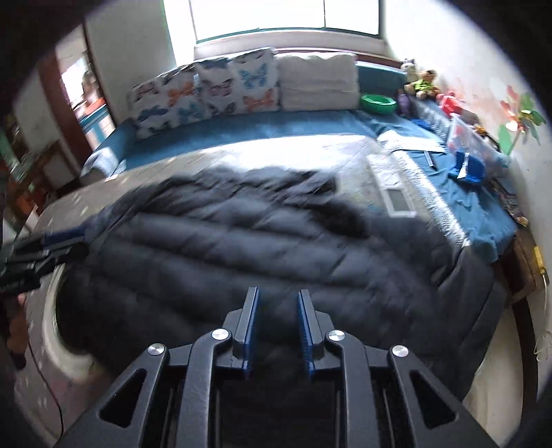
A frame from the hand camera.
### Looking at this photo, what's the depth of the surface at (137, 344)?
The camera is 12.0 cm from the surface at (137, 344).

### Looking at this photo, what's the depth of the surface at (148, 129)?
The camera is 123.7 cm from the surface at (148, 129).

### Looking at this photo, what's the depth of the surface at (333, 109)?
The camera is 129.2 cm from the surface at (333, 109).

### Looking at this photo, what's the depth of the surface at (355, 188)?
The camera is 31.7 cm from the surface at (355, 188).

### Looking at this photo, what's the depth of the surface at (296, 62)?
The camera is 108.8 cm from the surface at (296, 62).

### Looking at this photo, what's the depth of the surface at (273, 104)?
The camera is 128.4 cm from the surface at (273, 104).

